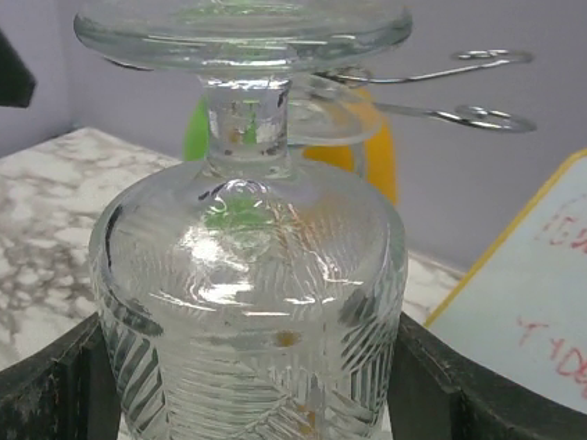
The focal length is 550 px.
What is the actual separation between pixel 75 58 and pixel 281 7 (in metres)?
0.98

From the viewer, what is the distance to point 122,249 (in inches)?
4.01

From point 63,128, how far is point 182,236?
1032 mm

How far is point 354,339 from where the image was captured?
0.339 feet

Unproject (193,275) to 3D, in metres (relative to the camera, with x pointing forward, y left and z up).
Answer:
(0.095, 0.018, -0.010)

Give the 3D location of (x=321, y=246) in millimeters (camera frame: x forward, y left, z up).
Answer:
(101, -5, -5)

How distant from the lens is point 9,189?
0.79m

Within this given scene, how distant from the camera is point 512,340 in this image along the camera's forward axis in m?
0.47

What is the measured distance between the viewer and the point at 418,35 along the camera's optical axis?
2.129 feet

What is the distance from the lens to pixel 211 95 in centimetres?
9.5

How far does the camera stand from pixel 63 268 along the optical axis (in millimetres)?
647

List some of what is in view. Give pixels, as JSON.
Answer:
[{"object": "clear cut-pattern wine glass", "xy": [251, 335]}]

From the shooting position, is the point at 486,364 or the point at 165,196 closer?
the point at 165,196

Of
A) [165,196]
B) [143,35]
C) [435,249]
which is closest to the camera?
[143,35]

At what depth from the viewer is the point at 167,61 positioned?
8.8 cm

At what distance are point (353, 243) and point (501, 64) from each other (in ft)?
1.92

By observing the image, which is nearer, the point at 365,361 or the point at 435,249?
the point at 365,361

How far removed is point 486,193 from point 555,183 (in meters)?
0.18
